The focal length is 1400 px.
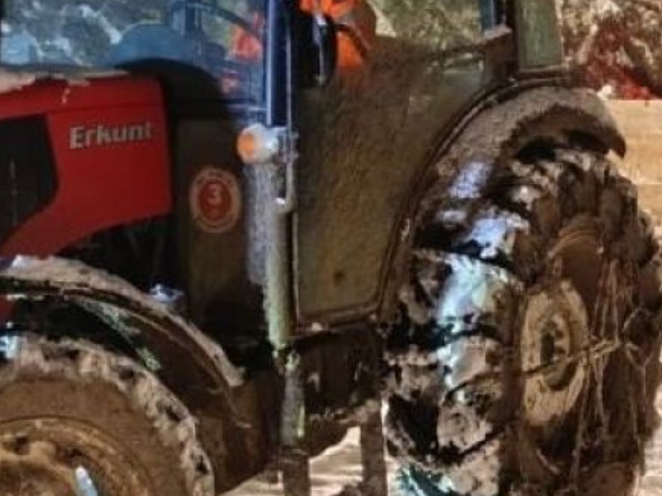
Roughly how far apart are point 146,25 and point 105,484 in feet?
4.91

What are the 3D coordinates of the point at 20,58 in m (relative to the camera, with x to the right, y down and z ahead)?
(-0.98, -0.60, 4.53)

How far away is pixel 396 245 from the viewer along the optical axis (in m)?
4.35

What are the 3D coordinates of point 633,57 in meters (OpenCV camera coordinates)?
(2.63, -1.66, 11.98)

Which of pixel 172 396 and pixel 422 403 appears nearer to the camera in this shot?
pixel 172 396

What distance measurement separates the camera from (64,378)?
3.16 meters

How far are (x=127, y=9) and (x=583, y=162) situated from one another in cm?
163

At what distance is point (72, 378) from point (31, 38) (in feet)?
5.56

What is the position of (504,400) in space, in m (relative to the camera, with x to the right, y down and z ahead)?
(0.53, 0.46, 4.23)

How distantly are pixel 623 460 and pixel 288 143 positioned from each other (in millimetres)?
1846

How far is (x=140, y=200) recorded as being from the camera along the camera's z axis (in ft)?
13.0

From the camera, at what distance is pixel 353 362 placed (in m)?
4.28

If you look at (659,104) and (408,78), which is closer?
(408,78)

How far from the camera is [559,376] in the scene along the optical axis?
459 centimetres

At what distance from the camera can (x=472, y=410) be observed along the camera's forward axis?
13.5 ft

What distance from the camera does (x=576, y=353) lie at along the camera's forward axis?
4678mm

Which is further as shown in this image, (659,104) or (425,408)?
(659,104)

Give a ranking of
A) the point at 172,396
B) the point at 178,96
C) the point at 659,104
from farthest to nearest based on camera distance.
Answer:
1. the point at 659,104
2. the point at 178,96
3. the point at 172,396

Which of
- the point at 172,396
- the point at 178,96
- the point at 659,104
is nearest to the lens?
the point at 172,396

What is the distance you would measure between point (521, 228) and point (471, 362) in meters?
0.48

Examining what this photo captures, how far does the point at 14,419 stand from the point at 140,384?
1.07 feet

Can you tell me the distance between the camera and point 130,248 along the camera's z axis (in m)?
4.03

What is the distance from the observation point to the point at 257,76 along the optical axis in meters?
3.92
